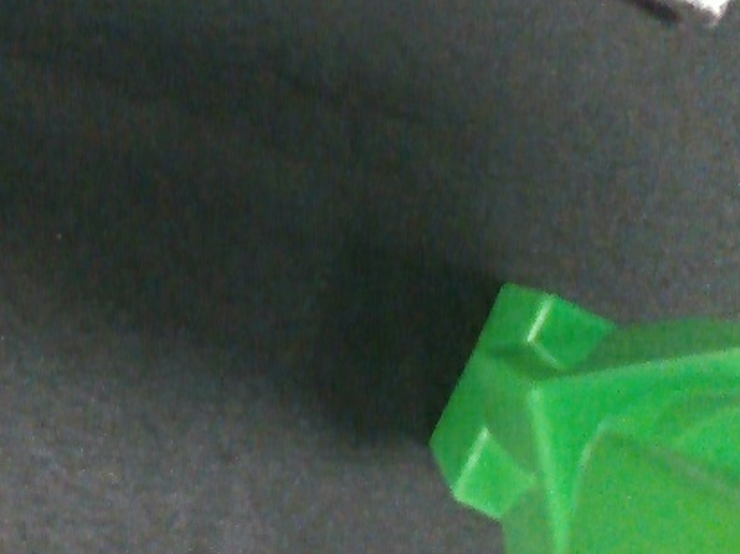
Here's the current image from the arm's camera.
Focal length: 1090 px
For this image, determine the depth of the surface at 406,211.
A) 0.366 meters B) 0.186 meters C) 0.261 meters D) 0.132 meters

B) 0.186 meters

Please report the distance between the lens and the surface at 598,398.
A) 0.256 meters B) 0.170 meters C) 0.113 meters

C) 0.113 meters

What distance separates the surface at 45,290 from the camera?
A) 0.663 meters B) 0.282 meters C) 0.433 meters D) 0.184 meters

D) 0.184 meters

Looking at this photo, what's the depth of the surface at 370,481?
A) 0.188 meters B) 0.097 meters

A) 0.188 meters

